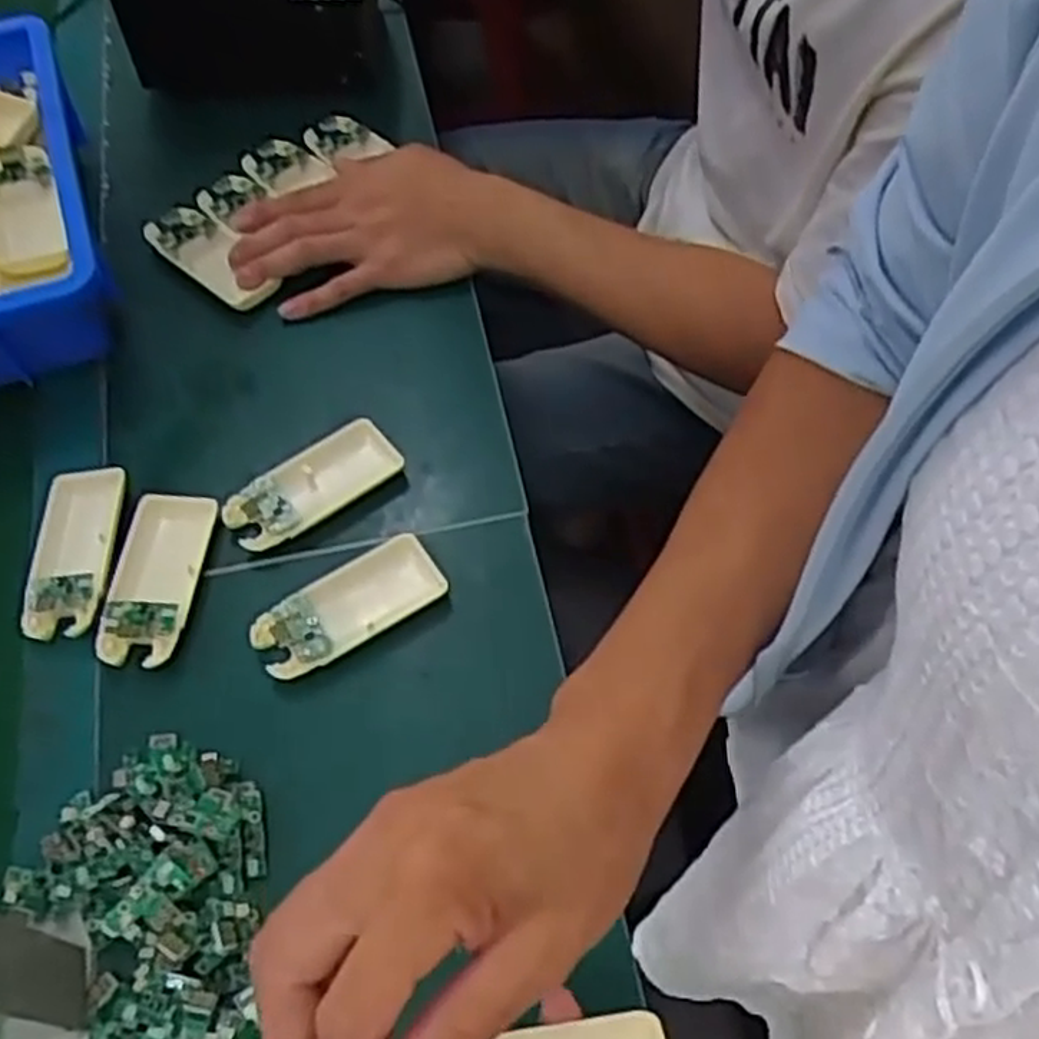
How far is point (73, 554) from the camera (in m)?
0.57
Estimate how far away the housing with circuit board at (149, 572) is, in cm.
56.7
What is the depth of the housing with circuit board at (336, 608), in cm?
55.8
